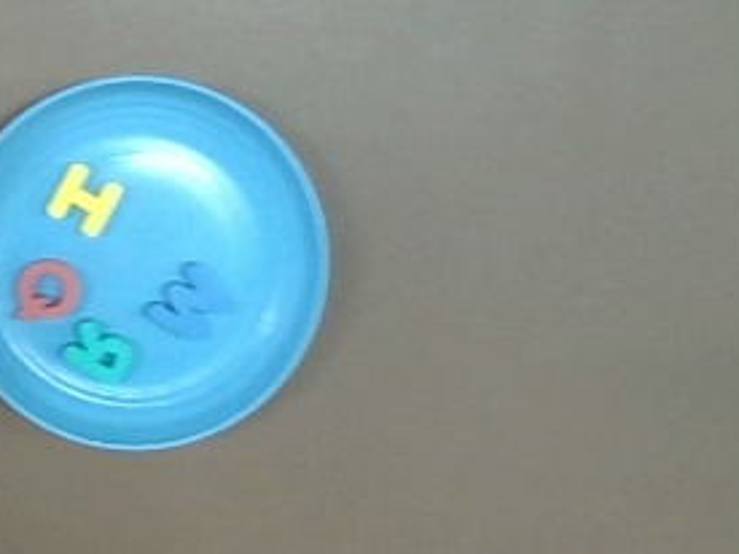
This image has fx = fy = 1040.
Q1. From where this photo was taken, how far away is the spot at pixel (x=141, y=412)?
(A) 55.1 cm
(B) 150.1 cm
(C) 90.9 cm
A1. (A)

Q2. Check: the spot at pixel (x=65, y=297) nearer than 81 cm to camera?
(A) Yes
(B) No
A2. (A)

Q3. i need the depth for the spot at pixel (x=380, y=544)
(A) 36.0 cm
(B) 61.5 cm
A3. (B)

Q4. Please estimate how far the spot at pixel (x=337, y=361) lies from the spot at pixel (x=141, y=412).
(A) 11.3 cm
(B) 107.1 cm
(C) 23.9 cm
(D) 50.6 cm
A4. (A)

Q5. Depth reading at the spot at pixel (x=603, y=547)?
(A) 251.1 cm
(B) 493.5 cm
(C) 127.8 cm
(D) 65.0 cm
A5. (D)

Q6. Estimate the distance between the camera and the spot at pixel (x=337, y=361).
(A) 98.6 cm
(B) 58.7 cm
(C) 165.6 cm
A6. (B)

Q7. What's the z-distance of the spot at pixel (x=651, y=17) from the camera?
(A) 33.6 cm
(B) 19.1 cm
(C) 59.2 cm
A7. (C)

